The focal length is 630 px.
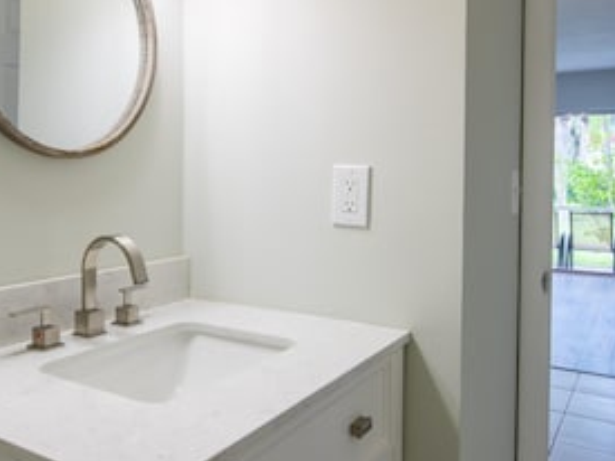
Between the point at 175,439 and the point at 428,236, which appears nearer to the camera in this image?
the point at 175,439

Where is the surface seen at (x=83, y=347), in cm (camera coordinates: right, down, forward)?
(-43, 22, 117)

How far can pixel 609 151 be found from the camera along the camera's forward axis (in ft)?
25.4

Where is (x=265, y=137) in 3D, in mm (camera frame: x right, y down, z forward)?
(-107, -222, 1486)

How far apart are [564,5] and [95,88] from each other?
13.5ft

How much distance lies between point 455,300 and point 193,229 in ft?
2.15

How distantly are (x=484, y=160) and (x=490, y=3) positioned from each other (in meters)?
0.35

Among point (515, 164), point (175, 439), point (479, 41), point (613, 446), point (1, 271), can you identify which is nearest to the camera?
point (175, 439)

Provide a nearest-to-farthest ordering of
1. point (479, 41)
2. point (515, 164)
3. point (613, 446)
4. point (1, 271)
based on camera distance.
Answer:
point (1, 271) → point (479, 41) → point (515, 164) → point (613, 446)

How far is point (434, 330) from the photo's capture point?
1336 millimetres

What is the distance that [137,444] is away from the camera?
788mm

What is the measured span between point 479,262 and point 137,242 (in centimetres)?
76

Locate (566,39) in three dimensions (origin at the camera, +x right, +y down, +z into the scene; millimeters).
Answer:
(2130, -1631, 5648)

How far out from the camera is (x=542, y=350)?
1.88m

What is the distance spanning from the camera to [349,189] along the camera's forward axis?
139 cm

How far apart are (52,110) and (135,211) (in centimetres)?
33

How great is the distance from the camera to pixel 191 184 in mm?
1593

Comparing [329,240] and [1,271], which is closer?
[1,271]

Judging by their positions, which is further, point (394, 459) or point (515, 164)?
point (515, 164)

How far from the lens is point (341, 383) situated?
1102mm

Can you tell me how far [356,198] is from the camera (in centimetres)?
138

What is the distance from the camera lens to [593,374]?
4.01 meters

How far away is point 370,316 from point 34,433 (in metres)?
0.77
